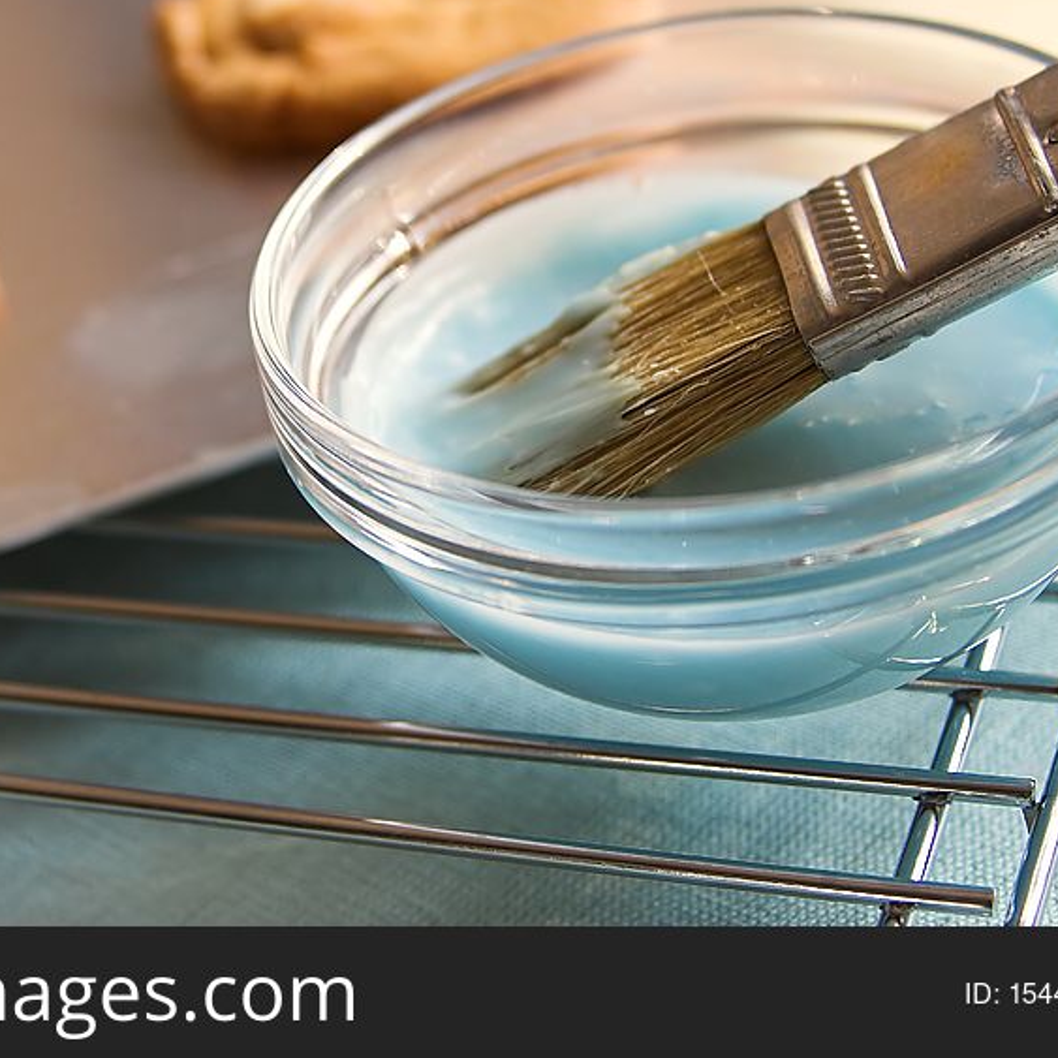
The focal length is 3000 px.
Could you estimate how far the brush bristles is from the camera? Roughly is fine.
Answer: Approx. 31 cm.
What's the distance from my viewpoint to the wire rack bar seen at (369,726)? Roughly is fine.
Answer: Approx. 35 cm.
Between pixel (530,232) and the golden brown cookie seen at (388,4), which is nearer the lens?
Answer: Pixel (530,232).
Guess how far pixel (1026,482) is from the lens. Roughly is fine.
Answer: Approx. 30 cm.
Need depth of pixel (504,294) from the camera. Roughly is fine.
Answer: Approx. 35 cm.
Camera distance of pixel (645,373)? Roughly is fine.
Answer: Approx. 32 cm.
